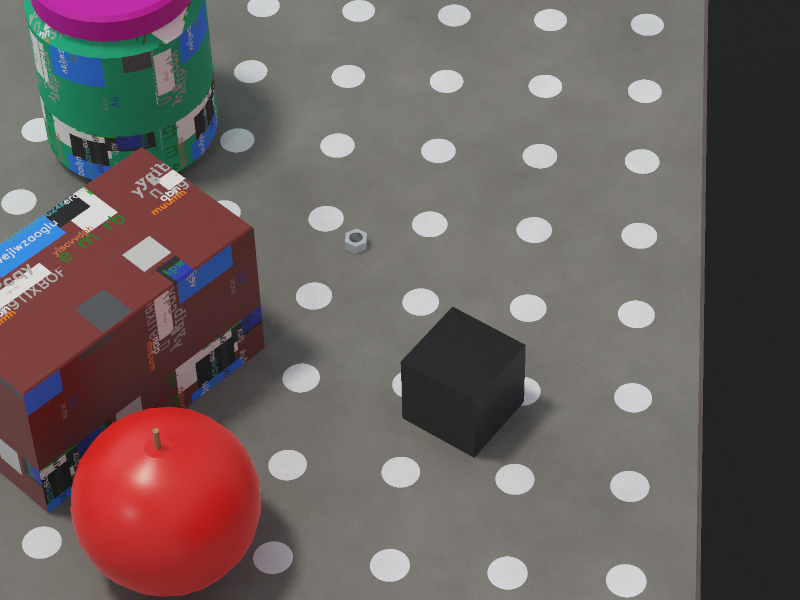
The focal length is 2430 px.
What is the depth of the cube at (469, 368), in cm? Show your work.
True size ≈ 5.2 cm
Endpoints: (433, 434), (492, 327)
Size in pixels = √((492 − 433)² + (434 − 327)²) = 122 px
Distance from the camera = focal length × true size ÷ size in pixels = 2430 × 5.2 ÷ 122 = 103.6 cm
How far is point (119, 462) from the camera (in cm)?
93.6
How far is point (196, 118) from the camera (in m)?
1.116
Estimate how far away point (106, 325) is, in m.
0.969
